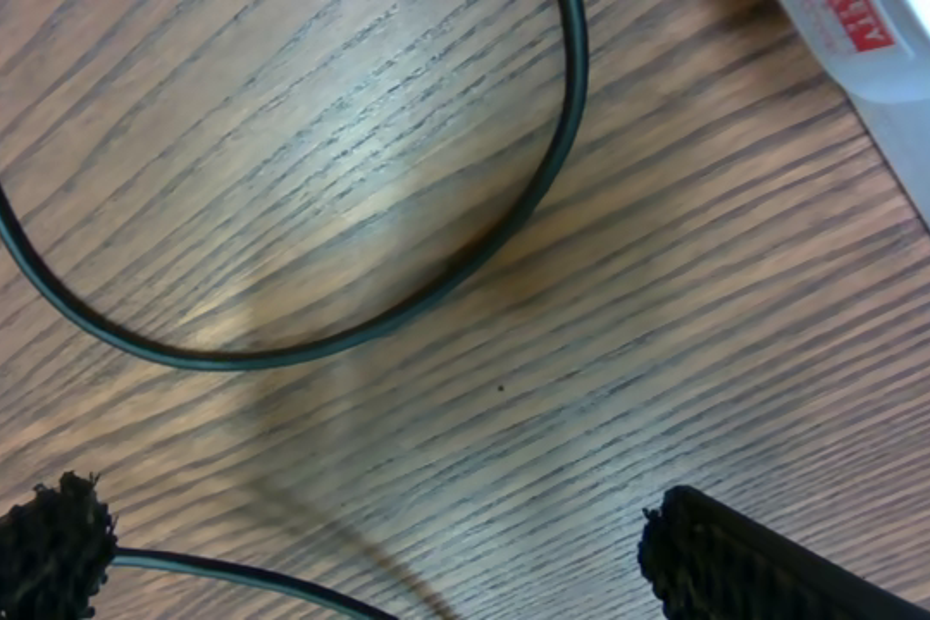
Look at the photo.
(1) In the camera on the hand, the socket at pixel 863,54 is how much up or down from the gripper center line?
Solution: That's 71 millimeters up, gripper frame.
(2) How far must I push the gripper forward so the fingertips line up with the socket at pixel 863,54?
Solution: 26 millimeters.
(3) Is the socket at pixel 863,54 left or right of the gripper, and by how much?
Solution: It's 76 millimeters right.
